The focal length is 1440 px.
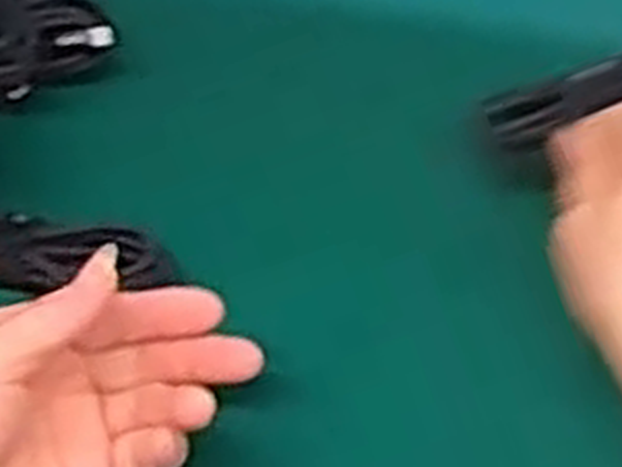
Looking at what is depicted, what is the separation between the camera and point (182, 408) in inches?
18.81

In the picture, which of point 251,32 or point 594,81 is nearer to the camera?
point 594,81

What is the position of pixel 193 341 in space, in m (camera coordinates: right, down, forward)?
(-0.042, 0.039, 0.516)

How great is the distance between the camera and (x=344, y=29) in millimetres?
637

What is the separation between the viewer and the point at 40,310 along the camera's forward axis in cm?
47.3

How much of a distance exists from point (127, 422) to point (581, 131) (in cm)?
19.3

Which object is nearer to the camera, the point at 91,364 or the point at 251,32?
the point at 91,364

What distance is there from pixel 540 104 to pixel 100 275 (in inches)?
7.46

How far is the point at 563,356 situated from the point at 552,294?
2.5cm

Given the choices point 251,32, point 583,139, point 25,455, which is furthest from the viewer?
point 251,32

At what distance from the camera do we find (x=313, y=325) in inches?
22.00

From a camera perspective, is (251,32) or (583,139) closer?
(583,139)

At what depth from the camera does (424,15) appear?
63.6cm

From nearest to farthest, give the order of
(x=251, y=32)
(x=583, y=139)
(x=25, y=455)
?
(x=25, y=455)
(x=583, y=139)
(x=251, y=32)

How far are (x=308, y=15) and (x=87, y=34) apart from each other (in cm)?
9.9

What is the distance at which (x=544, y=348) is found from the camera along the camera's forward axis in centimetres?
54.9

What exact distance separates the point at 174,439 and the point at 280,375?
3.00 inches

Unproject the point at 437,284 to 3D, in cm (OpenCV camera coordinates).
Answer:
(4.9, 2.0, 56.0)

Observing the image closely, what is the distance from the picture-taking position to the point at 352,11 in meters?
0.643

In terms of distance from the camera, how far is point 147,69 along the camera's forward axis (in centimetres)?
63.4

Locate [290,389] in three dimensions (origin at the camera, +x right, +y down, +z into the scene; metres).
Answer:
(-0.008, 0.059, 0.543)

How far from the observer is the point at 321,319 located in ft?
1.836

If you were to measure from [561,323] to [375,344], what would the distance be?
7.2cm
